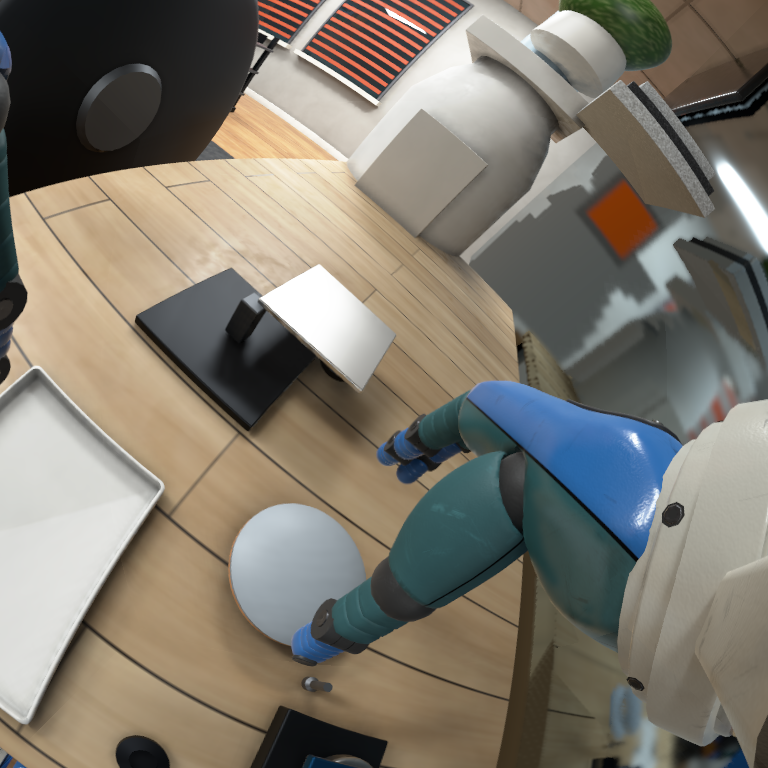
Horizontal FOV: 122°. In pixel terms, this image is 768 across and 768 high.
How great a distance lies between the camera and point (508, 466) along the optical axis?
8.2 cm

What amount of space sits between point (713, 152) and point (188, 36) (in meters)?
1.627

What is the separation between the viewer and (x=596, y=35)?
1.625ft

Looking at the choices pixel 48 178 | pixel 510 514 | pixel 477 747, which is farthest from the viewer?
pixel 48 178

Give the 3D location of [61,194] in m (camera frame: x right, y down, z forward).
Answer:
(-0.383, -0.225, 0.263)

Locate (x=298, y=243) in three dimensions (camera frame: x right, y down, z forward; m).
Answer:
(-0.137, -0.225, 0.536)

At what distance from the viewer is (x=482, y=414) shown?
111 mm

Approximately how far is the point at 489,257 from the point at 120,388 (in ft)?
10.002

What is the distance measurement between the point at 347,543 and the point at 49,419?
246mm

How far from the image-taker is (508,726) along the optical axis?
28.1 centimetres

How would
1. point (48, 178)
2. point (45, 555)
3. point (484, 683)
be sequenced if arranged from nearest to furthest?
point (45, 555) → point (484, 683) → point (48, 178)

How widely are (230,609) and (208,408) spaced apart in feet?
0.538

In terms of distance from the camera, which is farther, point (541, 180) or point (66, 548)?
point (541, 180)

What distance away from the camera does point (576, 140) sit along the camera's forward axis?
3026 millimetres

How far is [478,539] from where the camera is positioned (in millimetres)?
77

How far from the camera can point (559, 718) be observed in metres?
0.247

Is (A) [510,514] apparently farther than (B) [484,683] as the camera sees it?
No

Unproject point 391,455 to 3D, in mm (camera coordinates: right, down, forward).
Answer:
(4, 39, 194)

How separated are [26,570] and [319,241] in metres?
0.599

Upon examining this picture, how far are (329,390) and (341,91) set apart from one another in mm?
4727

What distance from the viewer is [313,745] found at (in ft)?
0.493

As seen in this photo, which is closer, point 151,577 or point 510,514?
point 510,514

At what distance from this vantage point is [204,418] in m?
0.275
